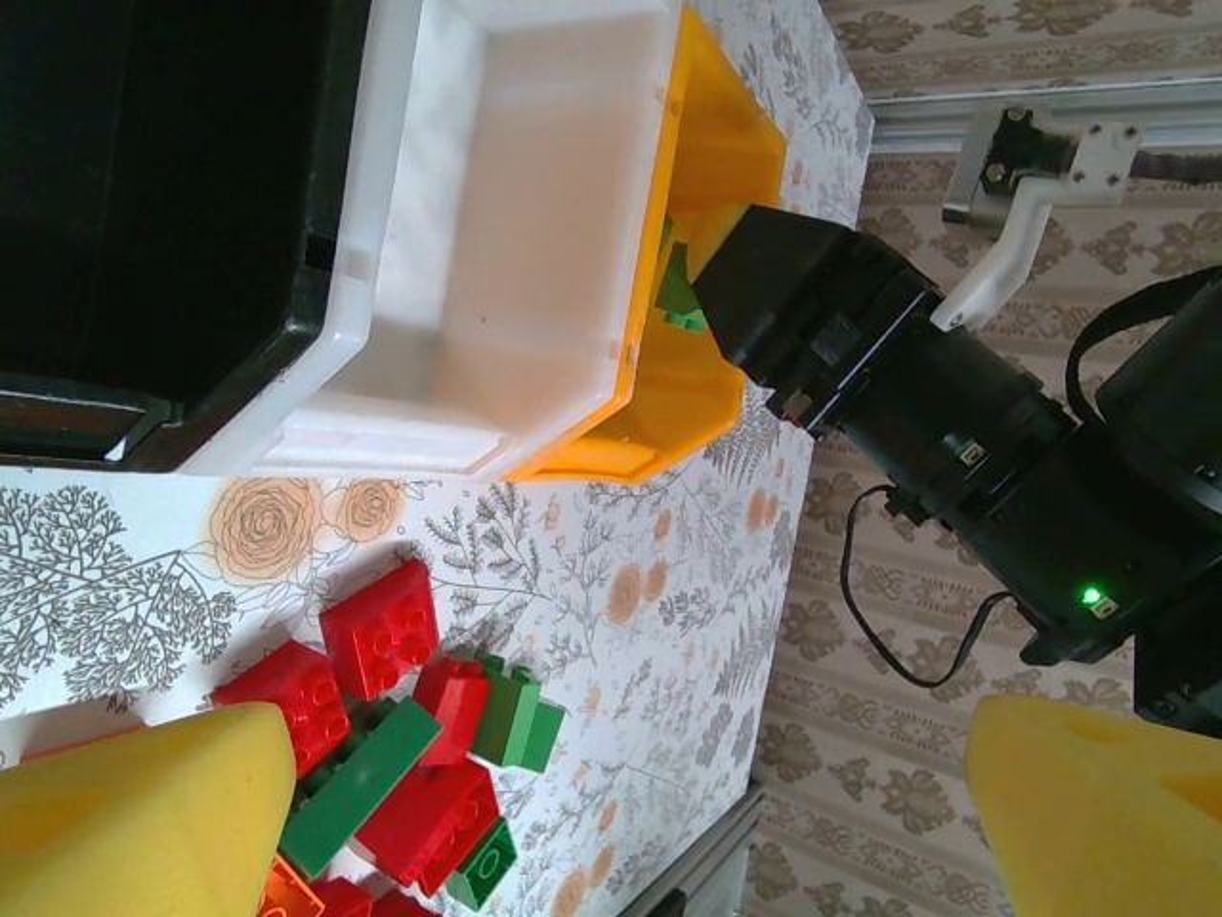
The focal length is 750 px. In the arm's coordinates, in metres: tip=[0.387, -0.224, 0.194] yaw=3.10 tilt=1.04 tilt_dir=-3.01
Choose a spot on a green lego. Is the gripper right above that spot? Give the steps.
Green lego: pixel (340, 793)
Spot straight below the gripper: (11, 501)
Gap right in the picture ≈ 0.059 m
Gap up in the picture ≈ -0.123 m
Picture right, in the arm's axes = (cos(yaw), sin(yaw)) = (cos(3.10), sin(3.10)) = (-0.999, 0.042)
Picture up, in the arm's axes = (-sin(yaw), cos(yaw)) = (-0.042, -0.999)
Move = gap right × picture right + gap up × picture up = 0.059 × (-0.999, 0.042) + (-0.123) × (-0.042, -0.999) = (-0.054, 0.125) m
New position = tip + move = (0.387, -0.224) + (-0.054, 0.125) = (0.333, -0.099) m
Distance to move = √((-0.054)² + 0.125²) = 0.136 m
Lined up (within 0.02 m)? 0.136 ≥ 0.02, so no
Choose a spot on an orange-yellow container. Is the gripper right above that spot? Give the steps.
Orange-yellow container: pixel (718, 163)
Spot straight below the gripper: (11, 501)
Gap right in the picture ≈ 0.280 m
Gap up in the picture ≈ 0.090 m
Picture right, in the arm's axes = (cos(yaw), sin(yaw)) = (cos(3.10), sin(3.10)) = (-0.999, 0.042)
Picture up, in the arm's axes = (-sin(yaw), cos(yaw)) = (-0.042, -0.999)
Move = gap right × picture right + gap up × picture up = 0.280 × (-0.999, 0.042) + 0.090 × (-0.042, -0.999) = (-0.284, -0.078) m
New position = tip + move = (0.387, -0.224) + (-0.284, -0.078) = (0.103, -0.302) m
Distance to move = √((-0.284)² + (-0.078)²) = 0.295 m
Lined up (within 0.02 m)? 0.295 ≥ 0.02, so no
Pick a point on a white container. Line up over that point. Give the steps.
White container: pixel (468, 342)
Spot straight below the gripper: (11, 501)
Gap right in the picture ≈ 0.146 m
Gap up in the picture ≈ 0.020 m
Picture right, in the arm's axes = (cos(yaw), sin(yaw)) = (cos(3.10), sin(3.10)) = (-0.999, 0.042)
Picture up, in the arm's axes = (-sin(yaw), cos(yaw)) = (-0.042, -0.999)
Move = gap right × picture right + gap up × picture up = 0.146 × (-0.999, 0.042) + 0.020 × (-0.042, -0.999) = (-0.147, -0.014) m
New position = tip + move = (0.387, -0.224) + (-0.147, -0.014) = (0.240, -0.238) m
Distance to move = √((-0.147)² + (-0.014)²) = 0.148 m
Already lined up (within 0.02 m)? 0.148 ≥ 0.02, so no
